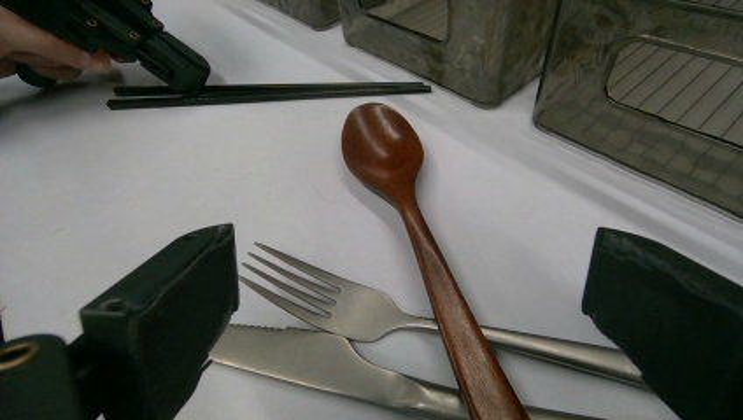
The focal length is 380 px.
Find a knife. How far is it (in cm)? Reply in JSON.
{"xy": [305, 357], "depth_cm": 14.2}
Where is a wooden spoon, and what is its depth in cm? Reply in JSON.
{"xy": [382, 149], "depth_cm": 18.9}
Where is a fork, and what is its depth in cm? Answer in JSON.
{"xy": [354, 310], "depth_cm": 15.3}
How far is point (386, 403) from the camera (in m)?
0.127
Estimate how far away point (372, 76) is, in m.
0.270
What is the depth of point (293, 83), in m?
0.278
